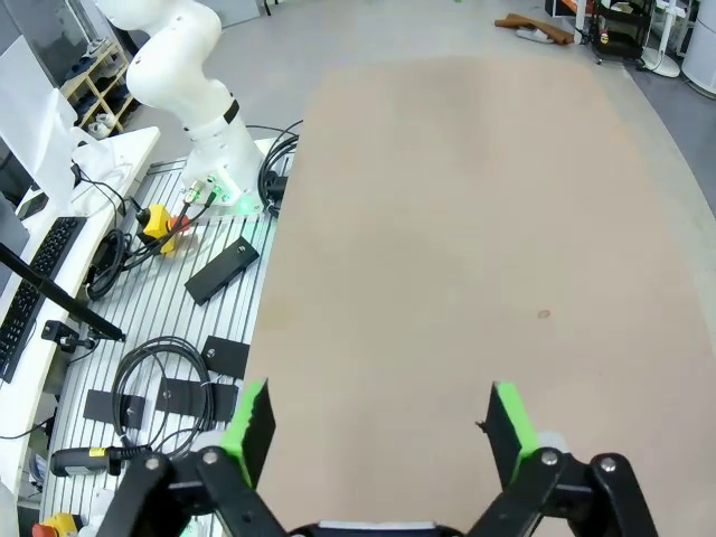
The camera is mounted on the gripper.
> Say how far point (396,327) is from point (454,375). [mm] No need to be exact.
The straight-line distance between point (396,327) and point (454,375) is 84 mm.
> Depth estimate for point (693,317), please. [mm] No need to be exact.
The distance between the camera and point (693,317) comes out to 339 mm.
> Tell me which of point (396,327) and point (144,238) is more distant from the lens.
Comparing how far point (396,327) and point (144,238) are from the camera, the farther is point (144,238).
> Which is the far one, point (687,199) or point (454,375)?
For point (687,199) versus point (454,375), the deeper object is point (687,199).
> Looking at this photo, what's the depth of point (565,215)? [mm] No need to be exact.
The z-distance from the camera to point (565,215) is 450 mm.
